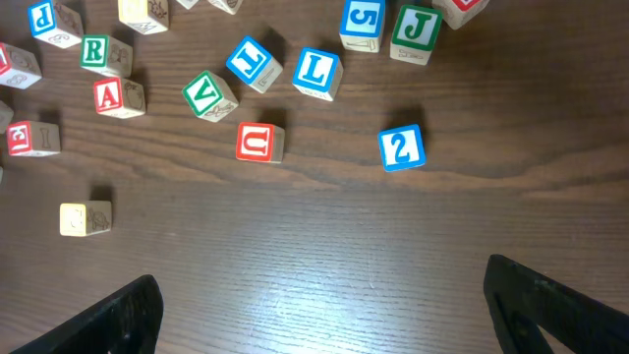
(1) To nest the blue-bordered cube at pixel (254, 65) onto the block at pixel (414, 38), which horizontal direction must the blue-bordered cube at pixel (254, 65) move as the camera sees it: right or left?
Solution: right
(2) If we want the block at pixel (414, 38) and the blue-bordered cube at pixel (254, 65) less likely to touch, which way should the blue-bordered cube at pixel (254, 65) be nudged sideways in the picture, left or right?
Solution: left
